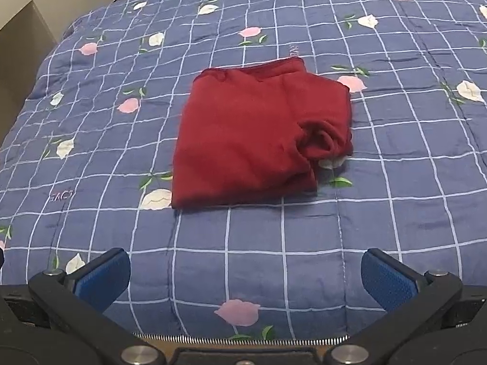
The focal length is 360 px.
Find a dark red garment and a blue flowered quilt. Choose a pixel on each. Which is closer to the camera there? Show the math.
Dark red garment: pixel (255, 128), depth ~ 45.9 cm
Blue flowered quilt: pixel (476, 171), depth ~ 39.0 cm
Comparison: 39.0 < 45.9
Closer to the camera: blue flowered quilt
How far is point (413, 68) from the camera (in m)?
0.54
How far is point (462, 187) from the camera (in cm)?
38.3
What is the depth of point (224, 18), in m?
0.79
